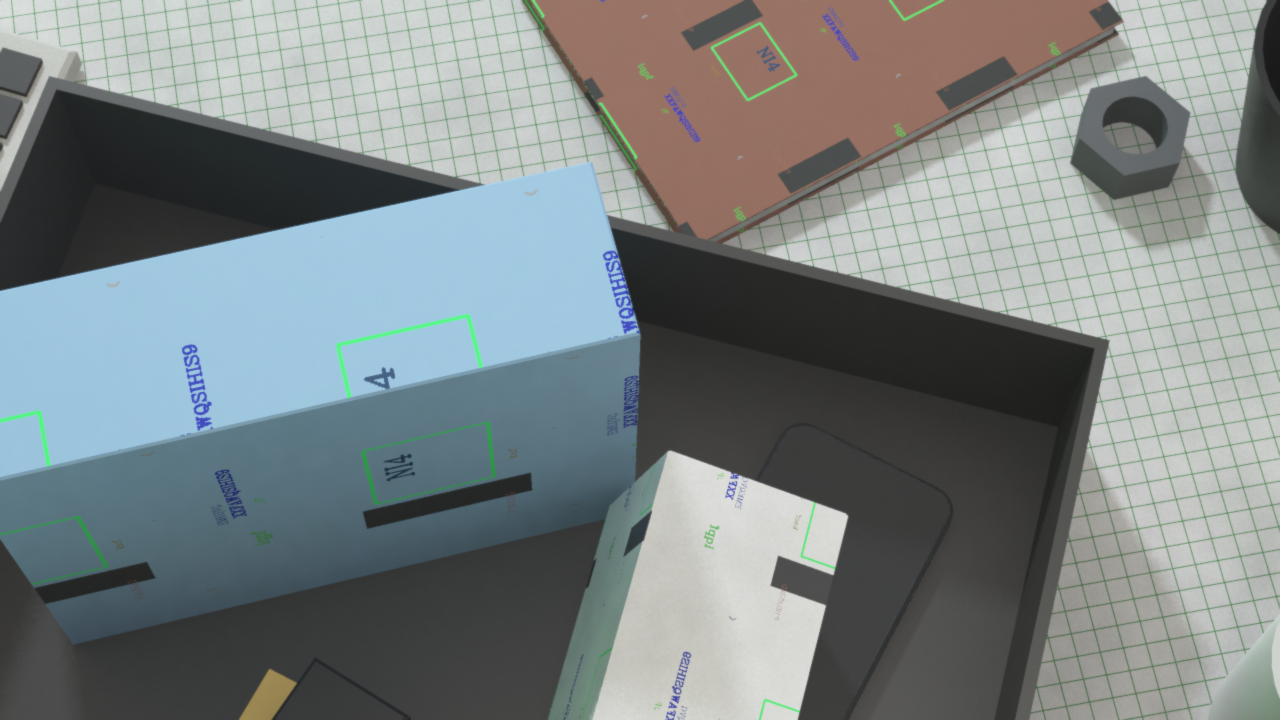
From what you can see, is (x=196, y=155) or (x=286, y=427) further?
(x=196, y=155)

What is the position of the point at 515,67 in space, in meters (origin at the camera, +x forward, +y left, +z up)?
(0.949, 0.048, 0.114)

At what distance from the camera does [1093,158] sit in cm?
92.0

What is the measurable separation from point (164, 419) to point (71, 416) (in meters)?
0.03

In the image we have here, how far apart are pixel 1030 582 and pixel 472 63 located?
298 mm

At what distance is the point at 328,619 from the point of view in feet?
2.81

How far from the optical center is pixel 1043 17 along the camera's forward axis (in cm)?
94.9

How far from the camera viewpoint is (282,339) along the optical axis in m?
0.73

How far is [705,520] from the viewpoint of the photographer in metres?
0.78

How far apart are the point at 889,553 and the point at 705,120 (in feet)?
0.60

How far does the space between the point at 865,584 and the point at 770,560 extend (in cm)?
8.5

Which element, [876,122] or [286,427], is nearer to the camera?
[286,427]

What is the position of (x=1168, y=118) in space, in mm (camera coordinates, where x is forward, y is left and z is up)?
(921, -199, 91)

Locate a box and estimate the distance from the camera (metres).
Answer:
(316,403), 0.718 metres

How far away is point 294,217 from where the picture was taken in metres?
0.90

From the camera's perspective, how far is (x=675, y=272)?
857mm

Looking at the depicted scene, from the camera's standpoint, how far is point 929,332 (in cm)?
84.6
